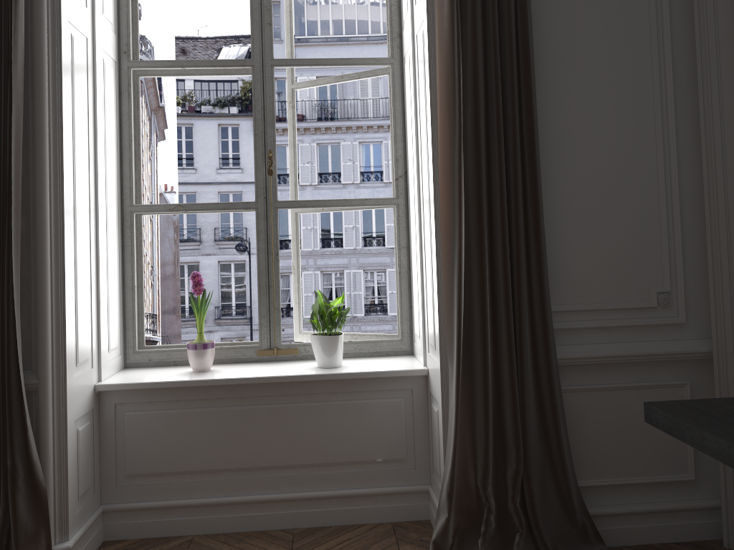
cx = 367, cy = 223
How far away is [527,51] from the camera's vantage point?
2536 mm

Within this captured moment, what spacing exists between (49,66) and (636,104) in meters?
2.41

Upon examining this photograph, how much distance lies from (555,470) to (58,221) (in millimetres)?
2177

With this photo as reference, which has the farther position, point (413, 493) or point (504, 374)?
point (413, 493)

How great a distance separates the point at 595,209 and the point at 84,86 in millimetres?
2259

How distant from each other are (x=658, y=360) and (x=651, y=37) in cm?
137

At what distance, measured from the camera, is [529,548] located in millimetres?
2359

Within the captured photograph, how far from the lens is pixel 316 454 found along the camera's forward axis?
9.45 ft

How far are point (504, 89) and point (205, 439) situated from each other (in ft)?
6.58

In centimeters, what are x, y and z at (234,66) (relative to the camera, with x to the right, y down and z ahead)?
(-68, -80, 324)

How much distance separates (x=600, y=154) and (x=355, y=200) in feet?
3.95

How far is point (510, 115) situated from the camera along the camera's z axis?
2.52 metres

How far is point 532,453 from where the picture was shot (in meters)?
2.45

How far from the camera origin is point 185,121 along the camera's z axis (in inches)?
236

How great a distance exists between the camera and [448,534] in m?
2.38

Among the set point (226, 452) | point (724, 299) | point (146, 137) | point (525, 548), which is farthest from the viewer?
point (146, 137)

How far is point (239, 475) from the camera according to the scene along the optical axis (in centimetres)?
286

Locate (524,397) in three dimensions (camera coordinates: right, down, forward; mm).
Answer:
(602, 665, 2425)

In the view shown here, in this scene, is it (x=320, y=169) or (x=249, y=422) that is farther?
(x=320, y=169)

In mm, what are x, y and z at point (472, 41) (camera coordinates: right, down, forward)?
(418, -722, 2506)

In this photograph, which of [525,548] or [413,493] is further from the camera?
[413,493]

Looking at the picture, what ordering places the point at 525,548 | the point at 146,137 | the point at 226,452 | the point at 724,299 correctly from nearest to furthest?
the point at 525,548 < the point at 724,299 < the point at 226,452 < the point at 146,137

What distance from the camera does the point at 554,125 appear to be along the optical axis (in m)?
2.67
